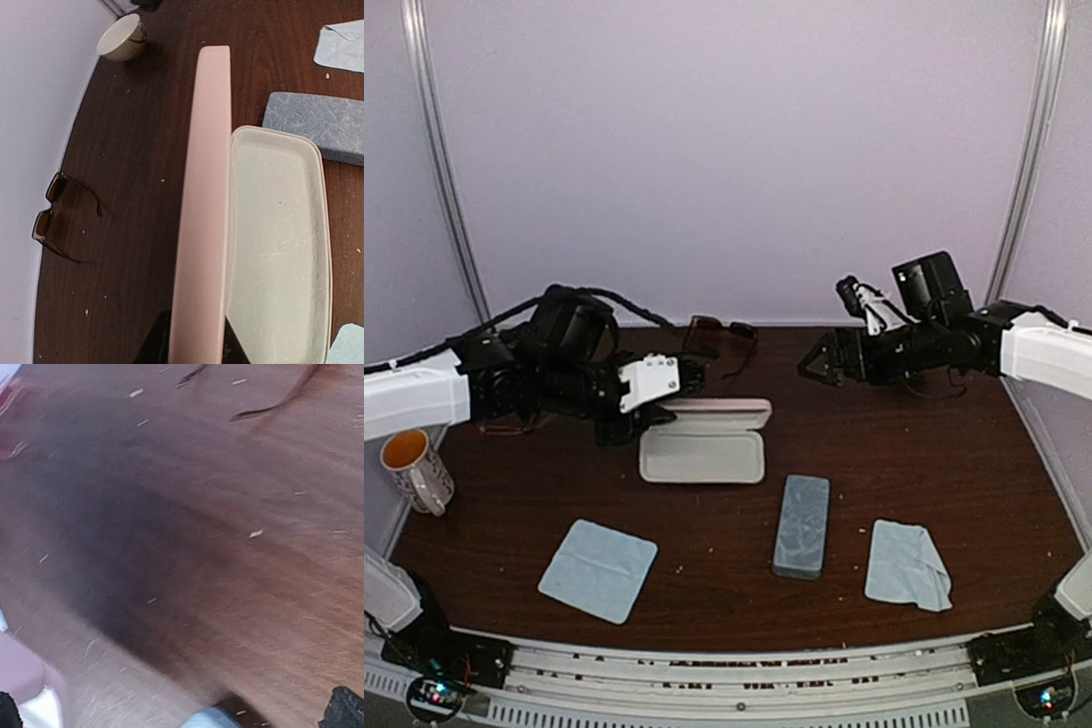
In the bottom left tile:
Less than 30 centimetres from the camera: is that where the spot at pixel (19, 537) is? No.
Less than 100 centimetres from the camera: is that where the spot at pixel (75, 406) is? Yes.
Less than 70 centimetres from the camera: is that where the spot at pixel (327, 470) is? Yes.
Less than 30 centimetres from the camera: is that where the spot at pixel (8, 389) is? No.
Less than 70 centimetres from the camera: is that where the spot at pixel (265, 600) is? Yes.
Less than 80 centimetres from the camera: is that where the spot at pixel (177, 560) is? Yes.
